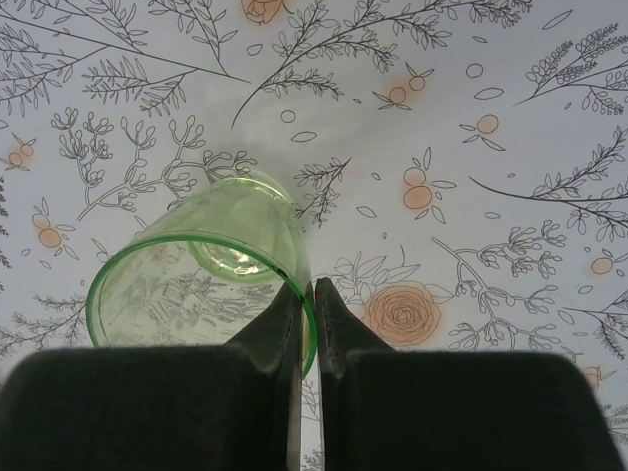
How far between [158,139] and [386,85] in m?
0.107

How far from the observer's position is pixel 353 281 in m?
0.202

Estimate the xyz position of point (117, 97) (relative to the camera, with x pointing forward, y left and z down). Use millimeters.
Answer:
(179, 90, -63)

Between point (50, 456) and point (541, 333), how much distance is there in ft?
0.731

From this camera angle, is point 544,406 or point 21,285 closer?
point 544,406

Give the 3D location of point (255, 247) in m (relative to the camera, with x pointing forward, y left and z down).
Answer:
(0.121, 0.018, 0.004)

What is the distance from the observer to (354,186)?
0.599 feet

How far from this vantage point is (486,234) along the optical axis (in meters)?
0.184

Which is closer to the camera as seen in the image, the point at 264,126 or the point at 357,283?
the point at 264,126

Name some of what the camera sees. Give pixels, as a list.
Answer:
- green glass (235, 221)

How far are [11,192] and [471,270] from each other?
239 millimetres

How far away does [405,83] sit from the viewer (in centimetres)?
16.3

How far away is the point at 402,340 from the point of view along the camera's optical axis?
0.698ft

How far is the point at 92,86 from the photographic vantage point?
0.178 m

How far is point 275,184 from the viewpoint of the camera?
0.612ft

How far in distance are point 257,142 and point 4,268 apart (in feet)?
0.556

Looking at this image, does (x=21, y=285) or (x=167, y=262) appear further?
(x=21, y=285)

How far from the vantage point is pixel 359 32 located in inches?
6.20
